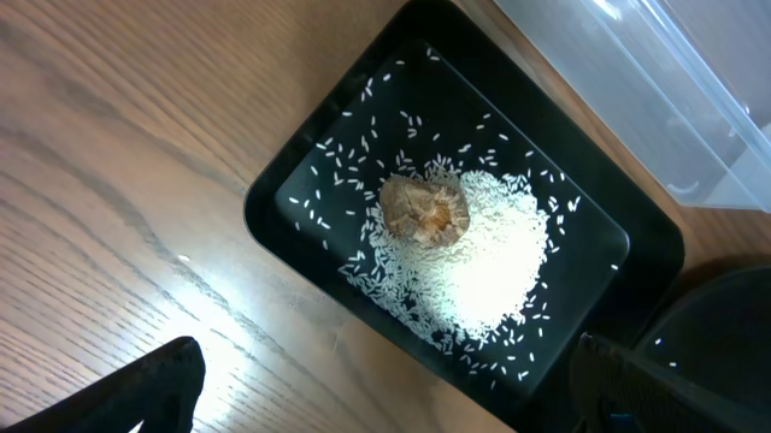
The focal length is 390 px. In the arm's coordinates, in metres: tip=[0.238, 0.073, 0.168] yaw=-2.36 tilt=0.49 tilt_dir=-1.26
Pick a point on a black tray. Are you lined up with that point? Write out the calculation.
Black tray: at (455, 82)
Going straight down, the gripper lands at: (324, 260)
Gap right in the image ≈ 0.092 m
Gap up in the image ≈ 0.128 m
Image right, in the arm's axes = (cos(yaw), sin(yaw)) = (cos(-2.36), sin(-2.36)) = (-0.710, -0.704)
Image up, in the arm's axes = (-sin(yaw), cos(yaw)) = (0.704, -0.710)
Move = gap right × image right + gap up × image up = 0.092 × (-0.710, -0.704) + 0.128 × (0.704, -0.710) = (0.025, -0.156) m
New position = tip + move = (0.238, 0.073) + (0.025, -0.156) = (0.263, -0.083) m
Distance to move = √(0.025² + (-0.156)²) = 0.158 m
Lined up (within 0.02 m)? 0.158 ≥ 0.02, so no
